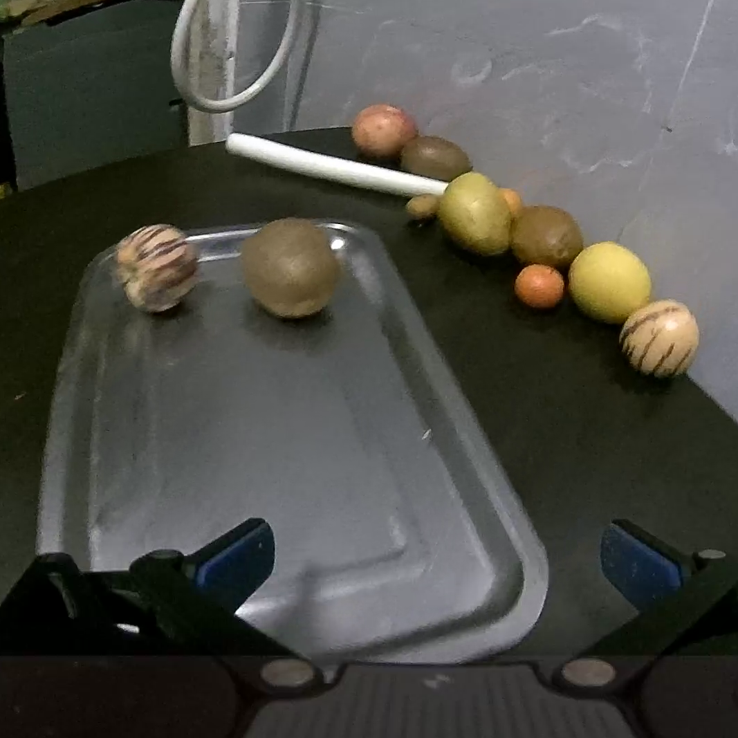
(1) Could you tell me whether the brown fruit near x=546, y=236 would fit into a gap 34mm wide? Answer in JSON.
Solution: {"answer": false}
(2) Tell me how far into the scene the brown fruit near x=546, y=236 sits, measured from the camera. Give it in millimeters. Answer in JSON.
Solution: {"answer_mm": 343}
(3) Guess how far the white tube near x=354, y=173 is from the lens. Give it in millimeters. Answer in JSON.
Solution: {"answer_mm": 411}
